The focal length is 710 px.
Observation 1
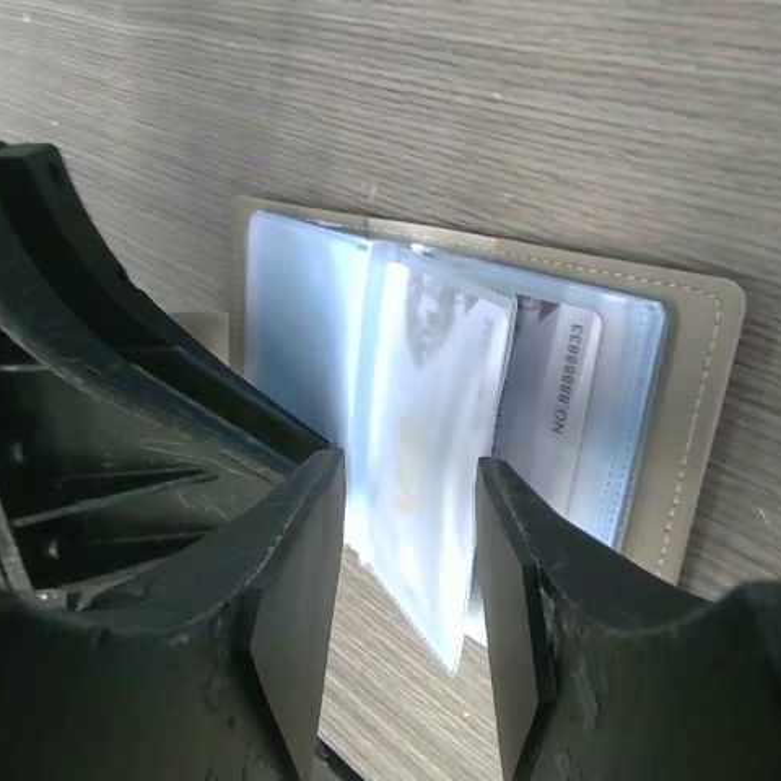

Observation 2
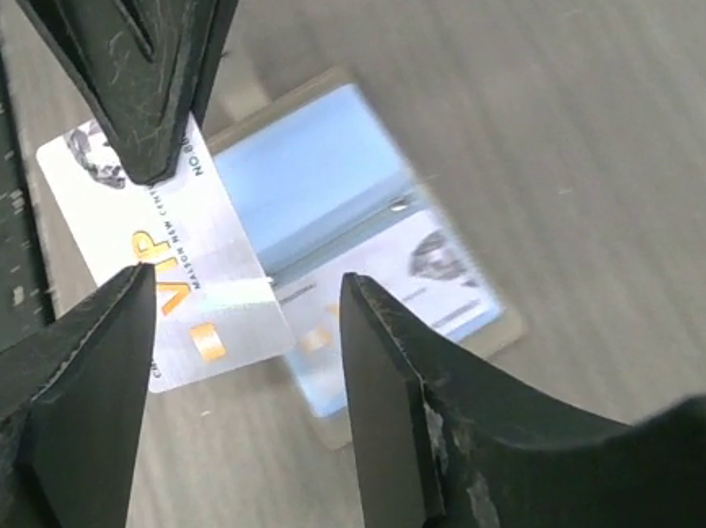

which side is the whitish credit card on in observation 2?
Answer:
left
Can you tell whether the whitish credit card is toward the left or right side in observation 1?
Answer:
right
